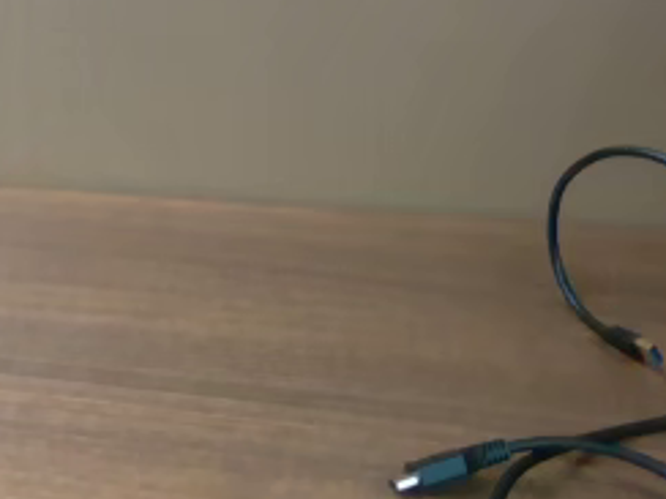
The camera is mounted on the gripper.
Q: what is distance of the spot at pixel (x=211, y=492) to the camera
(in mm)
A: ~372 millimeters.
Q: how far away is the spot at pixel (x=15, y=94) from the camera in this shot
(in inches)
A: ~24.0 inches.
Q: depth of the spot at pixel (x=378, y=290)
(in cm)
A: ~54.2 centimeters.
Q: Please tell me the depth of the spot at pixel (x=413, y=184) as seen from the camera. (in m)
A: ~0.637 meters.
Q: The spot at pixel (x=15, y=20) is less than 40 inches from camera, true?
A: Yes.
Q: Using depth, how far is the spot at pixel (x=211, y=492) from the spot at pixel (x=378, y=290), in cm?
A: ~20.2 centimeters.
